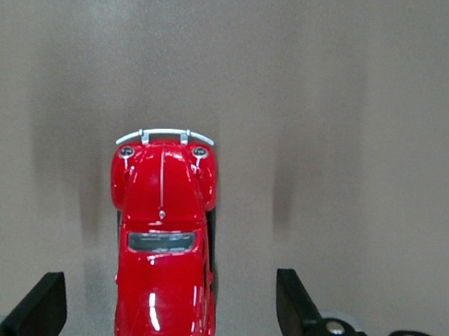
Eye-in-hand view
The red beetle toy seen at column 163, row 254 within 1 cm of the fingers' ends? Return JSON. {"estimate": false}
